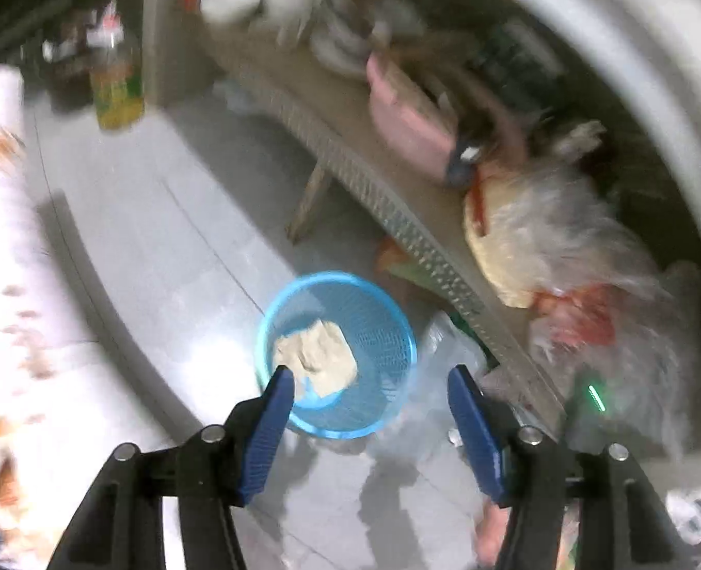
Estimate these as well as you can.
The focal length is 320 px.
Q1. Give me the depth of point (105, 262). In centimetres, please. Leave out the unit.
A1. 54.6

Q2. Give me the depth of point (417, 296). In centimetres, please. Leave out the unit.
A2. 78.8

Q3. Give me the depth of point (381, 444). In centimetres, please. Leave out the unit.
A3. 63.7

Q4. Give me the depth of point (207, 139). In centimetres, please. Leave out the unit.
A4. 73.7

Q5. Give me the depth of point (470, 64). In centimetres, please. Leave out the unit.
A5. 44.2

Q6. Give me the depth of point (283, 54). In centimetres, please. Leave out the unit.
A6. 43.8

